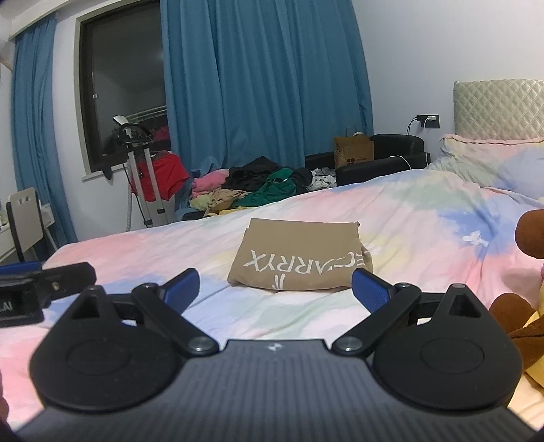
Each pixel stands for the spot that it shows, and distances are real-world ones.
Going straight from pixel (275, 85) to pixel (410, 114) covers 3.2 ft.
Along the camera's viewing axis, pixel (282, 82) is 5.6 ft out.
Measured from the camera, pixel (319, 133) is 6.1 ft away.
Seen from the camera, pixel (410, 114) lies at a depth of 4.9 ft.
